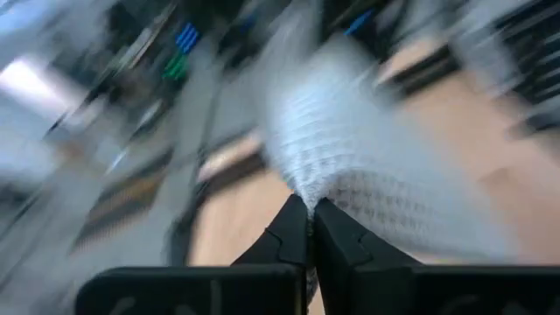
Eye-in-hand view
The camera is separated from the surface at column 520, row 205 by 37 centimetres.
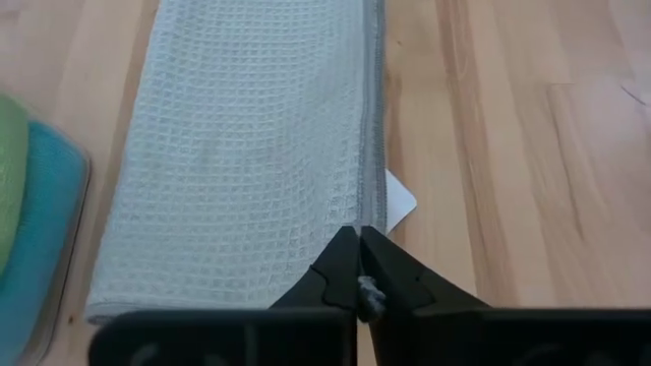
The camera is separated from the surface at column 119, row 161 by 22 centimetres.
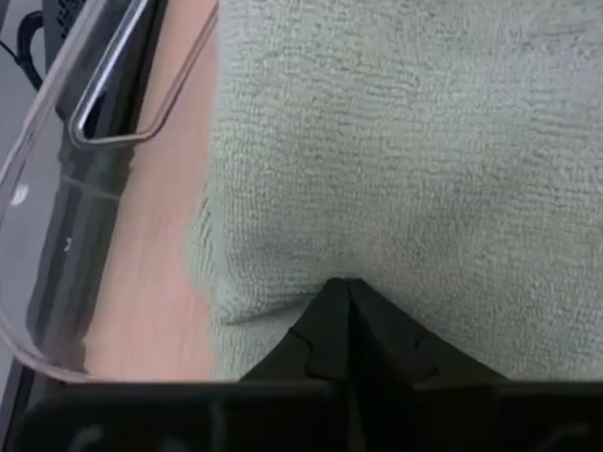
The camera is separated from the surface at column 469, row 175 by 9 centimetres.
